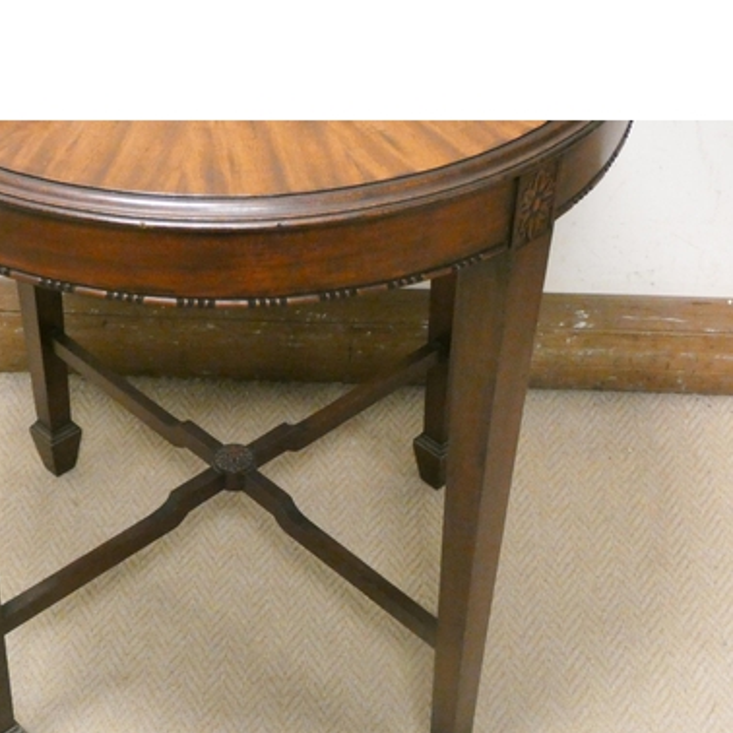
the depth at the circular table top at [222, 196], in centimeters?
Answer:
Close to 150.5 cm.
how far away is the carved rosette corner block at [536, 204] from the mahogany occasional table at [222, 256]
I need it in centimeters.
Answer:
roughly 26.6 cm
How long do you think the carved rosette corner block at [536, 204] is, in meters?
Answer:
I'd put the carved rosette corner block at [536, 204] at 0.074 m.
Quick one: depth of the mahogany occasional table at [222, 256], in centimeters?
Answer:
It's roughly 152.8 cm from the lens.
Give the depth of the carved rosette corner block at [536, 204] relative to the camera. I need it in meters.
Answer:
1.602 m, roughly.
